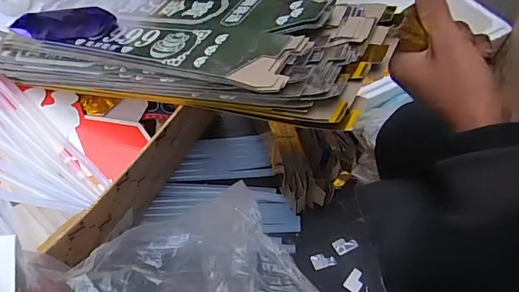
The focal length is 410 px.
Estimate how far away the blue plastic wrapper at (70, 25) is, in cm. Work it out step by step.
Endpoints: (9, 29), (116, 19)
True size ≈ 8.3 cm
Size in pixels = √((116 - 9)² + (29 - 19)²) = 107 px
Depth = focal length × true size / size in pixels = 410 × 8.3 / 107 = 31.8 cm
